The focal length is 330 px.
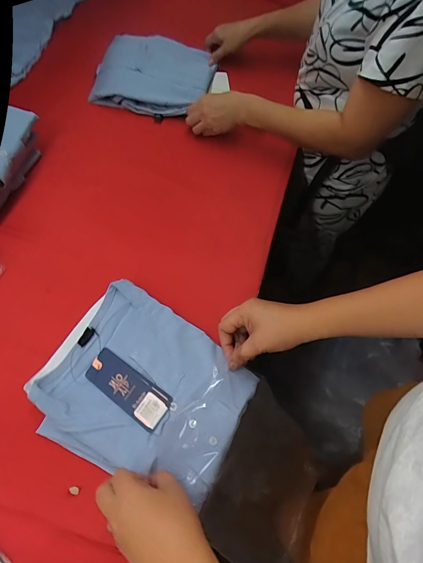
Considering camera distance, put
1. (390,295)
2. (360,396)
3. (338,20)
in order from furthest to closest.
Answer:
(360,396)
(338,20)
(390,295)

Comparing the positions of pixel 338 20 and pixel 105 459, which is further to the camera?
pixel 338 20

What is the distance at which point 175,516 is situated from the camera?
33.1 cm

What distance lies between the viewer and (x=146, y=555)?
0.309 metres

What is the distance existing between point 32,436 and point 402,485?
0.431m

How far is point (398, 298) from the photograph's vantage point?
37.9 centimetres

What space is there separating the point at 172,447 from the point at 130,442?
2.14 inches

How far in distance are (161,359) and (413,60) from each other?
51.6 centimetres

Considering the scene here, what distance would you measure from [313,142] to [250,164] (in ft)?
0.406

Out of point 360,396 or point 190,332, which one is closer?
point 190,332

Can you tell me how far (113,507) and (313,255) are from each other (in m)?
0.901

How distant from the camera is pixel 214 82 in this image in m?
0.764

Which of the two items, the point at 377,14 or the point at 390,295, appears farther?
the point at 377,14

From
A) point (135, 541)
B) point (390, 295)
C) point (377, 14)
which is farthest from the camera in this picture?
point (377, 14)

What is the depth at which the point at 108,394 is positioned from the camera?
44.2 centimetres

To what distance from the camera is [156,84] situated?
2.366 ft

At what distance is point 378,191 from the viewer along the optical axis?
0.775 m

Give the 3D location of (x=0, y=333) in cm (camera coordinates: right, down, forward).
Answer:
(-31.9, 7.8, 50.1)

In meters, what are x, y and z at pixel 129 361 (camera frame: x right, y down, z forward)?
(-0.112, 0.108, 0.451)

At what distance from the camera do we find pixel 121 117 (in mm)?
713

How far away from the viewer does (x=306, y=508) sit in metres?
0.574

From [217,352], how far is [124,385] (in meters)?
0.134

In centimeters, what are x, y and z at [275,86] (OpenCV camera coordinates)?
(17.2, -52.5, 88.9)
